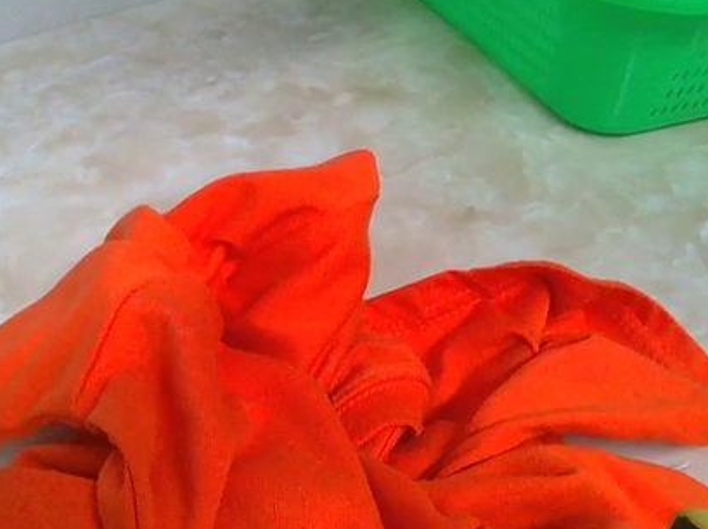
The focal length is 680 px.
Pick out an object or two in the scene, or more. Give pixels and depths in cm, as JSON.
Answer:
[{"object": "orange cloth", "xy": [295, 457], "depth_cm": 16.7}]

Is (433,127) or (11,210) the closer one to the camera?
(11,210)

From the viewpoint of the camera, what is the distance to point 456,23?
494 millimetres

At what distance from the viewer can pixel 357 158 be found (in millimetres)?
251

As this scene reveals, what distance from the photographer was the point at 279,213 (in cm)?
23.7

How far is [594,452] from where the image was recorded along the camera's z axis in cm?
19.6

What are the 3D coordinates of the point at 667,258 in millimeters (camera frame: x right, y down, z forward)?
(147, -3, 326)

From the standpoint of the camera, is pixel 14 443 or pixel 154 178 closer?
pixel 14 443

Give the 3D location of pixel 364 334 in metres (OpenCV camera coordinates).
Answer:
(0.004, 0.026, 0.252)

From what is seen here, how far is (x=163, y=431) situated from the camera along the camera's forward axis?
167 millimetres

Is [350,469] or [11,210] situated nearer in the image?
[350,469]

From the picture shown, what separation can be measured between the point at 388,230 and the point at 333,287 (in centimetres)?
10.6

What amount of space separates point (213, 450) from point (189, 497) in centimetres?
1.2

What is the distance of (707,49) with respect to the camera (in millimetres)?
364

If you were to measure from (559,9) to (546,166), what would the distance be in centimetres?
8.2

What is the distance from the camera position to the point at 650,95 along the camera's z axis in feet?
1.244

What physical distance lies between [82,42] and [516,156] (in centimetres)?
31.3

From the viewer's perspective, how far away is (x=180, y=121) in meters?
0.404
